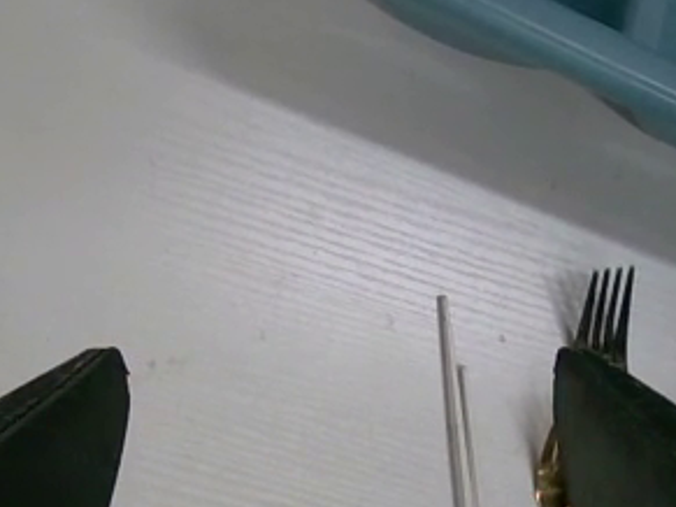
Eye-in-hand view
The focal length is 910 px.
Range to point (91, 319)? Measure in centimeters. Approximately 31.3 cm.
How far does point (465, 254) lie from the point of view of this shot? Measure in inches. The depth is 14.3 in.
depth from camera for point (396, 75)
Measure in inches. 14.1 in.
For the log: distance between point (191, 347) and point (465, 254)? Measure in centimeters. It's about 11.5 cm.
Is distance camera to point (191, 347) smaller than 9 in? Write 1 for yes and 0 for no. 0
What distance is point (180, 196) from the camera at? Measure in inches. Around 12.9 in.
